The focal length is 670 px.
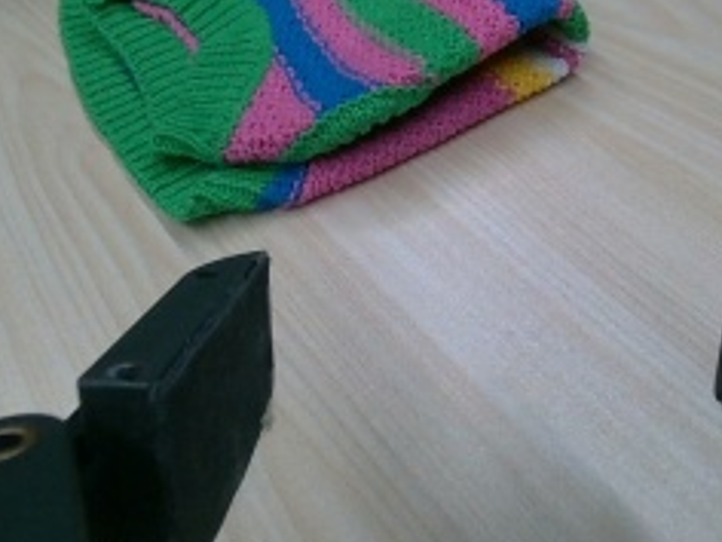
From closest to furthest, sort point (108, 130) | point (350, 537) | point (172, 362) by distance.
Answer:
point (172, 362)
point (350, 537)
point (108, 130)

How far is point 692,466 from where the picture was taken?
0.414ft

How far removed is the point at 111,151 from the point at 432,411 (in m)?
0.130

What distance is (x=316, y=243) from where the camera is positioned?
0.573ft

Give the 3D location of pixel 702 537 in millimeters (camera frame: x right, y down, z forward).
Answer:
(63, 50, 119)

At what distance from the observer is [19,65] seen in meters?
0.243

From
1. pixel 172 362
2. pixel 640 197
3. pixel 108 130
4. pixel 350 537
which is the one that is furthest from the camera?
pixel 108 130

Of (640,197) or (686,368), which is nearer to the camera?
(686,368)

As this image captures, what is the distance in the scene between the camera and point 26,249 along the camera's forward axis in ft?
0.624

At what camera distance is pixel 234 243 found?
0.179 metres

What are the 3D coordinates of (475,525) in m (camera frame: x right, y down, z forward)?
(0.022, 0.049, 0.128)

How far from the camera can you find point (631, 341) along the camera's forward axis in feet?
0.471

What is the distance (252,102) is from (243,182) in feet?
0.076

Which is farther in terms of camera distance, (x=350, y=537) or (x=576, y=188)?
(x=576, y=188)

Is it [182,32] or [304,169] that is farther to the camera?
[182,32]

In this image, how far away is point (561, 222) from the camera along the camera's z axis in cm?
16.5

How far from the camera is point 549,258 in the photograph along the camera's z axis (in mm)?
160

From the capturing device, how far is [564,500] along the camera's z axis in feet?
0.417

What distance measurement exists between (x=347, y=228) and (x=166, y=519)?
113 millimetres

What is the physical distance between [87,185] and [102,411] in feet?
0.491

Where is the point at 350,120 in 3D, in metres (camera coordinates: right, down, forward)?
(-0.002, -0.038, 0.169)

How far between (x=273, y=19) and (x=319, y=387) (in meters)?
0.118

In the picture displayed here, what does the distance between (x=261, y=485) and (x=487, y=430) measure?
0.048m
